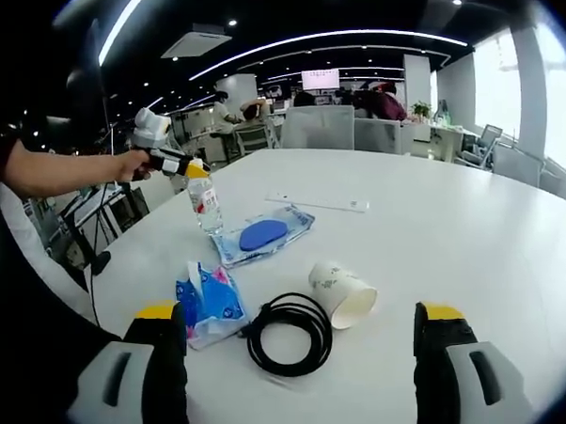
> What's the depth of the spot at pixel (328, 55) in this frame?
442.1 cm
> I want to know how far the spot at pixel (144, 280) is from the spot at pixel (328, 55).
646.0 cm
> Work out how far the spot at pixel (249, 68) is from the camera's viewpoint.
486.9 cm
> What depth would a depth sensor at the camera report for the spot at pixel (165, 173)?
34.6 cm
